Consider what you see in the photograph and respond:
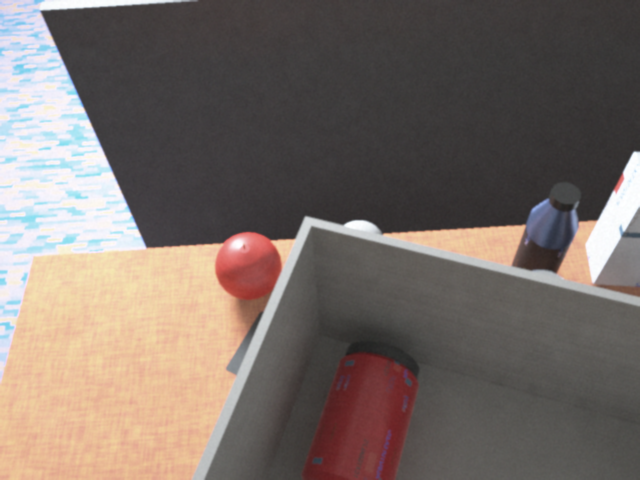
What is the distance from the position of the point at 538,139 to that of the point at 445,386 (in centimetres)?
67.2

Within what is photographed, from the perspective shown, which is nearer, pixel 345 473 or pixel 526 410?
pixel 345 473

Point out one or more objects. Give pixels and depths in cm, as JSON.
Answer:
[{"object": "bottle", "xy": [549, 231], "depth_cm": 69.3}]

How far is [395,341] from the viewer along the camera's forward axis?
711mm

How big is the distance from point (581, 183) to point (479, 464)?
0.841 m

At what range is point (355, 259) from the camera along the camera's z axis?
23.85 inches

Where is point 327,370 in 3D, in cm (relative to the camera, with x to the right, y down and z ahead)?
(0.9, 15.0, 73.4)

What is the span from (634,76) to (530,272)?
0.732 m

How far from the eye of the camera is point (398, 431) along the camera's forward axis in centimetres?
62.0

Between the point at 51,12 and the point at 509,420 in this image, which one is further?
the point at 51,12

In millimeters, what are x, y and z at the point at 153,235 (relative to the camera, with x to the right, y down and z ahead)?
(-366, -10, 1402)

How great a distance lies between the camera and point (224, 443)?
0.484 m

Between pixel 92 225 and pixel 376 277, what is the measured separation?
147.9 cm

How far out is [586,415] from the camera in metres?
0.693

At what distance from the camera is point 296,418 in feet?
2.304

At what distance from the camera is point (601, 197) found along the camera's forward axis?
4.499ft

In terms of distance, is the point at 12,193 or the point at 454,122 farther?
the point at 12,193

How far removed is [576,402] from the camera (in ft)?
2.259
